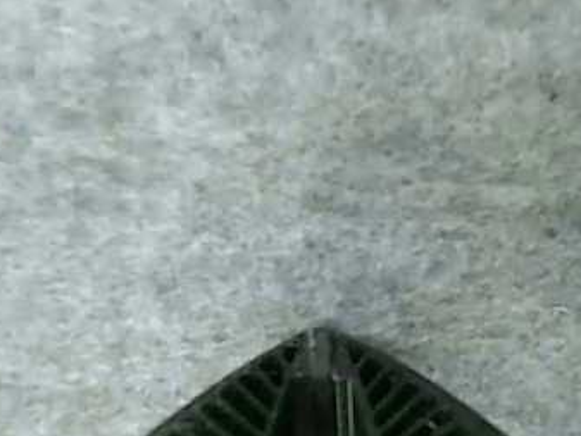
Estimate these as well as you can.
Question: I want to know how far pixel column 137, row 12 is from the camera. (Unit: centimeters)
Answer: I'd estimate 10.8cm.

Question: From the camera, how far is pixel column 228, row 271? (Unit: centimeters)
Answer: The camera is 12.1cm from pixel column 228, row 271.

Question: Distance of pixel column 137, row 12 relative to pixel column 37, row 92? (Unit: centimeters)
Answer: Straight line: 1.8cm.

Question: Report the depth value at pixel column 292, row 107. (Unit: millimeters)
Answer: 111mm or so.

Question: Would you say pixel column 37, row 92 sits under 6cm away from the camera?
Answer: no

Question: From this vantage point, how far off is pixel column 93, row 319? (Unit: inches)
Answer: Around 4.9in.

